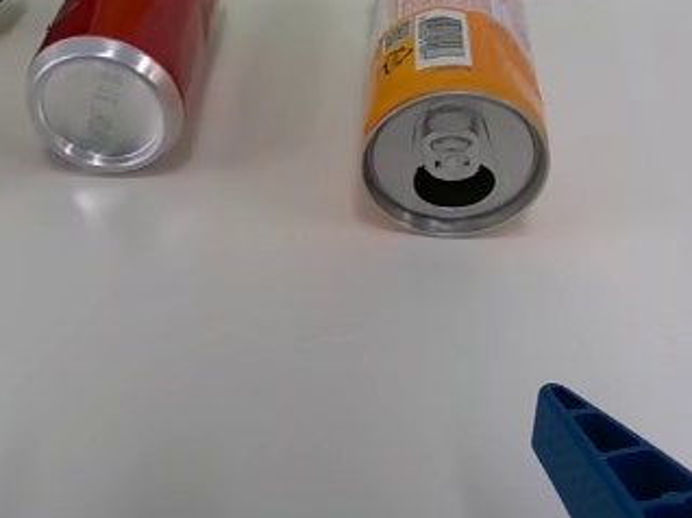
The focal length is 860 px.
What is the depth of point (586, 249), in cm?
25.1
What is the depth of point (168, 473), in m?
0.20
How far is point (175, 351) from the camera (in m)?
0.23
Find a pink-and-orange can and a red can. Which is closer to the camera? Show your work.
Pink-and-orange can: at (449, 75), depth ≈ 23.0 cm
Red can: at (127, 35), depth ≈ 25.9 cm
Comparison: 23.0 < 25.9
Closer: pink-and-orange can
